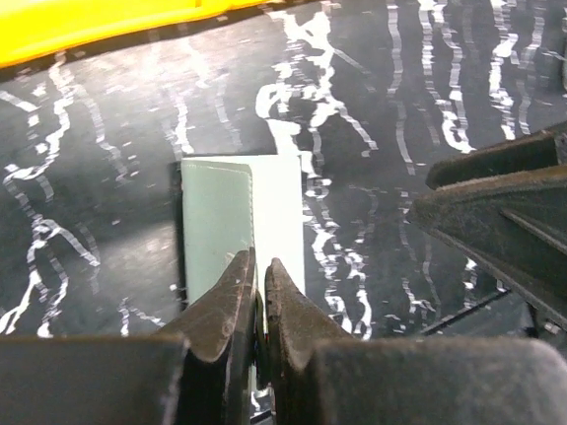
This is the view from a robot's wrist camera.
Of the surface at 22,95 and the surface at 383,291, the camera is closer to the surface at 22,95.
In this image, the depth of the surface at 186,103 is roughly 243 mm.
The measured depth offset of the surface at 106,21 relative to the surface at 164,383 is 154 mm.
